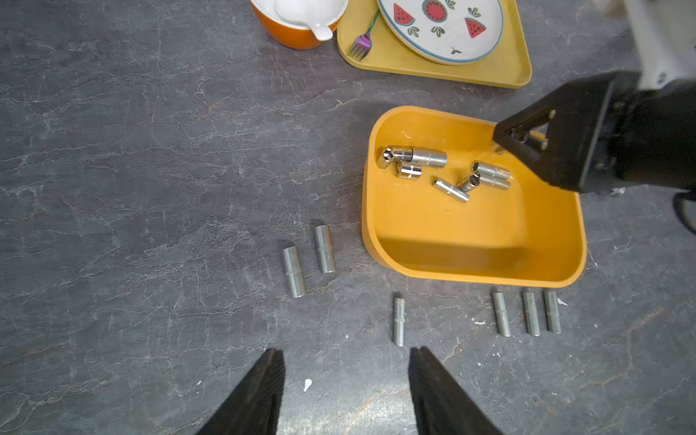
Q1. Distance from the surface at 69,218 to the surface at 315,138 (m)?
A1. 0.252

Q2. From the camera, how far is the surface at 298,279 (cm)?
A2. 24.5

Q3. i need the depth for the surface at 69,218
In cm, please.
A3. 22.9

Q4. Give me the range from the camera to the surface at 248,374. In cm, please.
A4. 7.6

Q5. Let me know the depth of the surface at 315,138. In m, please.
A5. 0.297

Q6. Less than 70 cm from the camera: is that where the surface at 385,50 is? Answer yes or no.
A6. yes

